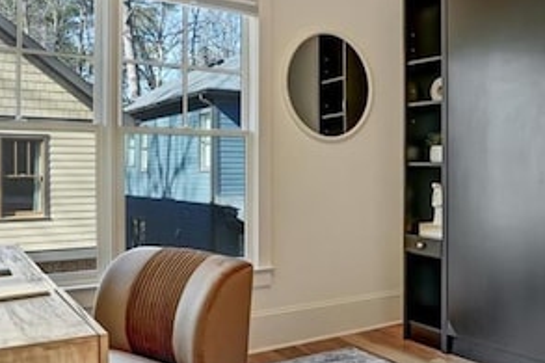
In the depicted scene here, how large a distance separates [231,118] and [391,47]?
4.39 ft

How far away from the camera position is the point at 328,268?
4102 millimetres

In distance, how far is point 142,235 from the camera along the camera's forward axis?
11.6ft

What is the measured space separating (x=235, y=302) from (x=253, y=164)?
1920 millimetres

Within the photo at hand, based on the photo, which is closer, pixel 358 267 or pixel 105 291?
pixel 105 291

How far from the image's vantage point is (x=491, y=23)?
330cm

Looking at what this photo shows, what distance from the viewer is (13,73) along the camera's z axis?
320cm

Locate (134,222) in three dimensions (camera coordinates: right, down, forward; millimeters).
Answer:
(-733, 222, 3494)

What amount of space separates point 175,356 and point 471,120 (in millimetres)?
2212

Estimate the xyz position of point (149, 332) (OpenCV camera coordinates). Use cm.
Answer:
(-40, 51, 216)

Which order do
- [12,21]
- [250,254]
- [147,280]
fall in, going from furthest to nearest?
[250,254]
[12,21]
[147,280]

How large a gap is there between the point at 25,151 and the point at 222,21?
52.8 inches

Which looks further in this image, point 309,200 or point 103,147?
point 309,200

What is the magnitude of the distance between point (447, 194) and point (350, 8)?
4.77 feet

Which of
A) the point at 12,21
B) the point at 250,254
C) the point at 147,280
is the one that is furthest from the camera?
the point at 250,254

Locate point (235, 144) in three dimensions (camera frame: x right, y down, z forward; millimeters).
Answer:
(-212, -225, 3818)

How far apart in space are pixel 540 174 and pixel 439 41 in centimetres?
132

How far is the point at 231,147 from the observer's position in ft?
12.5

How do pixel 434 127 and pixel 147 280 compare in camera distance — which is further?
pixel 434 127

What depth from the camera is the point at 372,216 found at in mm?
4308

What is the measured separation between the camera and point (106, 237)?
3.38 m

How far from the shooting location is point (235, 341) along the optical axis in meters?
2.00

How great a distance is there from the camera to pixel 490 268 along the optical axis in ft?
10.9
